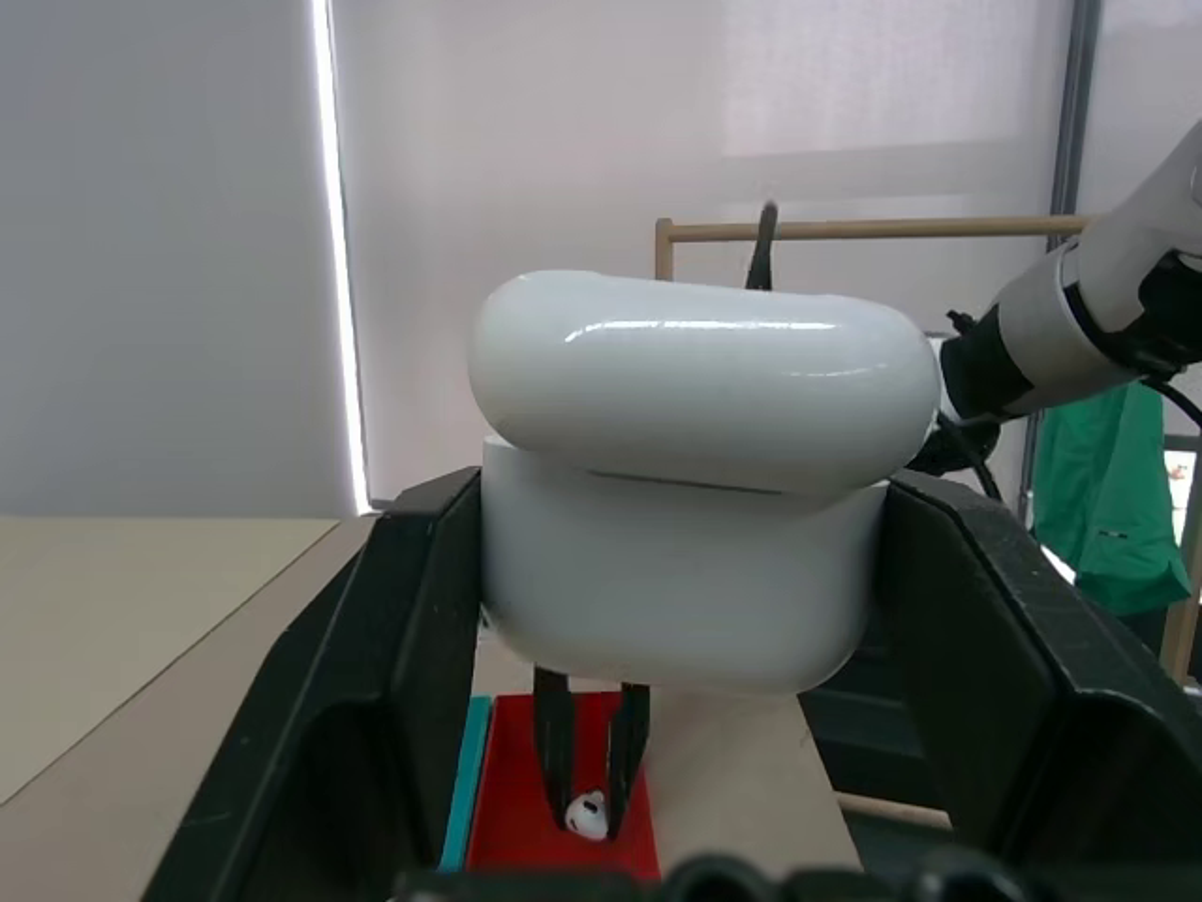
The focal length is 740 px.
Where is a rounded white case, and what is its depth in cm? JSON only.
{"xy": [686, 510], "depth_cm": 9.0}
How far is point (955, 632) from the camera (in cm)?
7.4
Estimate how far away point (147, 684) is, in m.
0.423
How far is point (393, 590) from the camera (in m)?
0.070
